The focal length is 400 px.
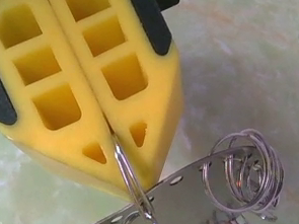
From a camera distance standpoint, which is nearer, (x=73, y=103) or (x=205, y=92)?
(x=73, y=103)

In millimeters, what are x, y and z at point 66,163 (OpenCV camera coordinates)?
(-21, 13, 100)

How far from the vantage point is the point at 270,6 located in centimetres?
45.3

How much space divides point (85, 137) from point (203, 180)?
3.8 cm

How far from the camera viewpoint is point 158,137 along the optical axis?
103mm

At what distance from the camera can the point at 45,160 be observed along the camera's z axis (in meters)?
0.105

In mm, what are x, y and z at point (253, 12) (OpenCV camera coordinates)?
(120, -114, 448)

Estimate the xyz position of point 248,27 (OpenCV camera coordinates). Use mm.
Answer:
(110, -93, 435)

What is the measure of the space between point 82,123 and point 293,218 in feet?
0.874

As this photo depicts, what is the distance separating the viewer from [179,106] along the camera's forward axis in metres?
0.110

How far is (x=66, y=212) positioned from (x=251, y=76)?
22.0 cm

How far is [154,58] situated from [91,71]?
0.017 metres

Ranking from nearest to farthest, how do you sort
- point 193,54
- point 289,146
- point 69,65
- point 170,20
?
point 69,65 < point 289,146 < point 193,54 < point 170,20

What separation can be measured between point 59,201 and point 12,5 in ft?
0.802

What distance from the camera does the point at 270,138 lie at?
0.357 meters

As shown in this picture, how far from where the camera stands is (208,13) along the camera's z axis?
0.447 m

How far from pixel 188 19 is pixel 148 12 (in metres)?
0.347

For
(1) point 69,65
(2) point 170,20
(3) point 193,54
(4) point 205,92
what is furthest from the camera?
(2) point 170,20

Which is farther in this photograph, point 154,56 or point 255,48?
point 255,48

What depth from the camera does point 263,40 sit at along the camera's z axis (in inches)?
16.72

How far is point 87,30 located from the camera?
10.5 centimetres

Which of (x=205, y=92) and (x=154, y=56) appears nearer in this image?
(x=154, y=56)

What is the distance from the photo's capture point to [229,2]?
0.457 meters
